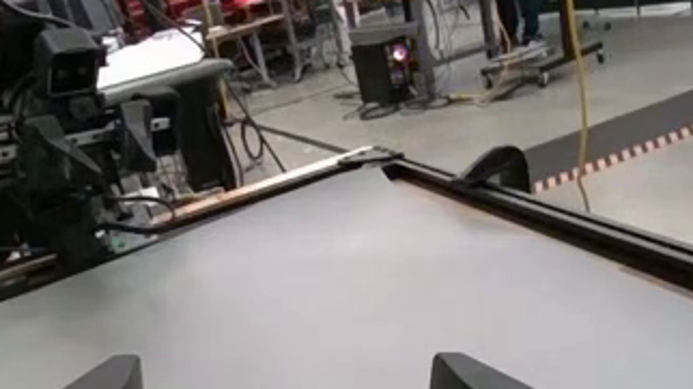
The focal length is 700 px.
Assess if the surface at (614, 168) is at a larger distance from the camera than the surface at (222, 200).
=> Yes
What's nearer the camera in this picture, the surface at (323, 82) or the surface at (427, 308)?
=> The surface at (427, 308)
Depth of the surface at (29, 121) from the viewer?
=> 0.54 m
What's the 3D distance the surface at (625, 84) to the surface at (29, 121)?
=> 3.98 m
how far between the surface at (323, 82) and the surface at (614, 168)
=> 2.83 m
Estimate the camera's range to the surface at (625, 84).
=> 4.10 m
